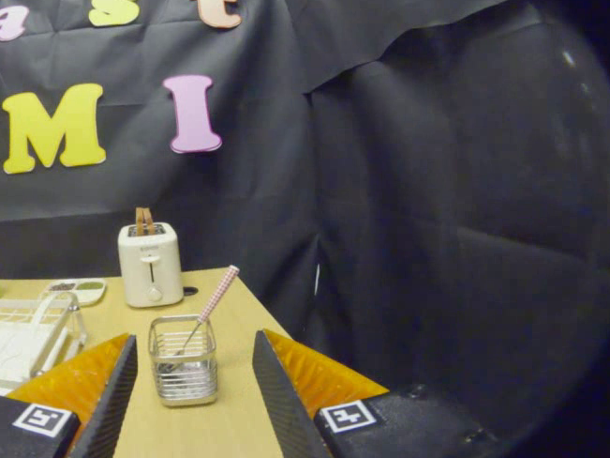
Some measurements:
Query: Is the toaster at (151, 265) nearer than 300 millimeters to the camera or not?
Result: No.
Query: How far from the camera would you say the surface at (319, 343) is? Use a full sentence.
Result: The picture puts the surface at (319, 343) at a depth of 1162 millimeters.
Query: The surface at (334, 20): less than 300 millimeters from camera?
Result: No.
Query: Determine whether the surface at (281, 266) is positioned farther from the camera than the surface at (338, 17).
Result: Yes.
